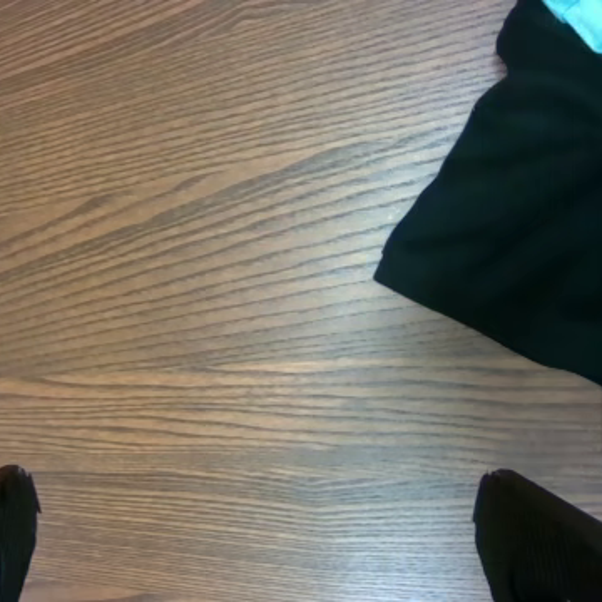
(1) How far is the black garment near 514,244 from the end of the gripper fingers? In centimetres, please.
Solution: My estimate: 22.1cm.
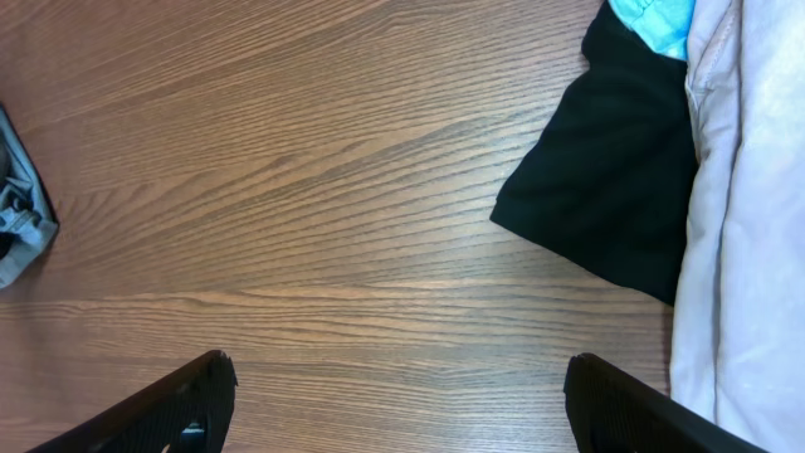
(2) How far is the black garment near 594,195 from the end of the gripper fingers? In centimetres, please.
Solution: My estimate: 22.2cm.
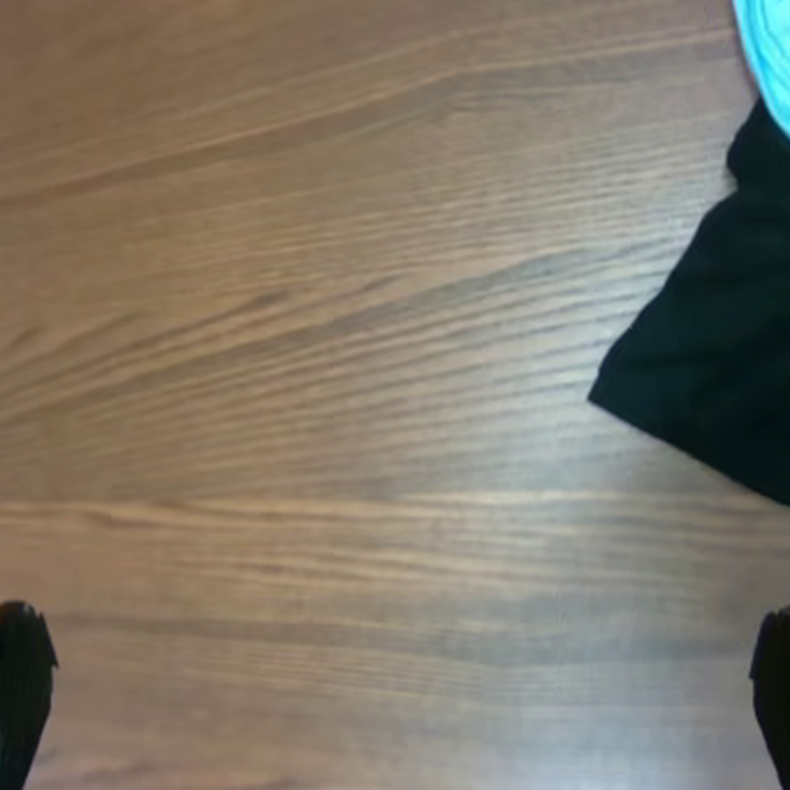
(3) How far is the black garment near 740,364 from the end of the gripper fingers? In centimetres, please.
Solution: My estimate: 29.0cm.
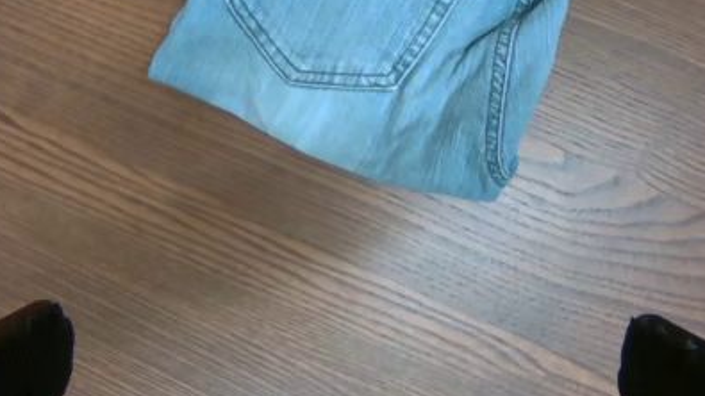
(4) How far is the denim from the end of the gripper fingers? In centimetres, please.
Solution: My estimate: 26.5cm.
